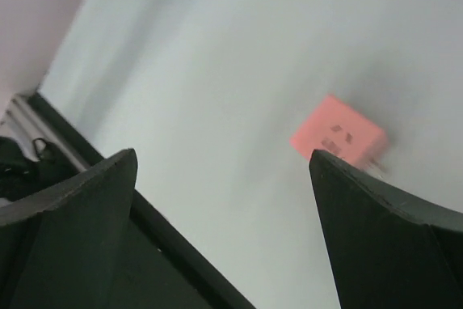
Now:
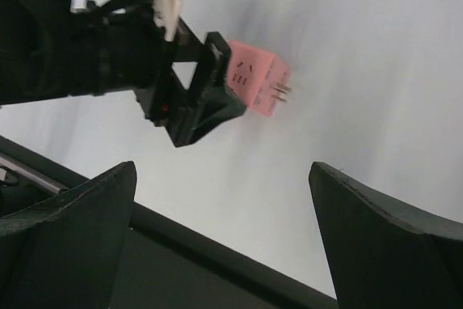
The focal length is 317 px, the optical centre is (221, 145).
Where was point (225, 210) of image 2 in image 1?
[273, 284]
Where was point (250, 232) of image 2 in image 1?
out of view
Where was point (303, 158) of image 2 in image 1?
hidden
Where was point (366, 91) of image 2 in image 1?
out of view
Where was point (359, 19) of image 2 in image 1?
out of view
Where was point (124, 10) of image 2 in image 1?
moved
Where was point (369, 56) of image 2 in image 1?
out of view
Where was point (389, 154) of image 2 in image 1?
out of view
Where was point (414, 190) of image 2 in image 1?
out of view
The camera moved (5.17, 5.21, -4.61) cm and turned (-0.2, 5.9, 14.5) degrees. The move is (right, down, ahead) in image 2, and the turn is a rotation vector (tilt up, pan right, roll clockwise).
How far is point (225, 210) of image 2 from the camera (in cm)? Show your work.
In image 1: (273, 284)
Lens distortion: small
Without the rotation = (273, 284) rotated by (0.2, -5.9, -14.5) degrees = (272, 267)
Disparity in y = 267 − 210 = 57 px
Pixels from centre = 267 − 145 = 122 px
Depth = (focal length × move down − pixels from centre × move ahead) ÷ disparity = (317 × 5.21 − 122 × (-4.61)) ÷ 57 = (1651.57 − (-562.42)) ÷ 57 = 2213.99 ÷ 57 = 38.8 cm
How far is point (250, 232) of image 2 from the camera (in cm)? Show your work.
In image 1: out of view, so can't triangulate
Depth ≈ 36.4 cm
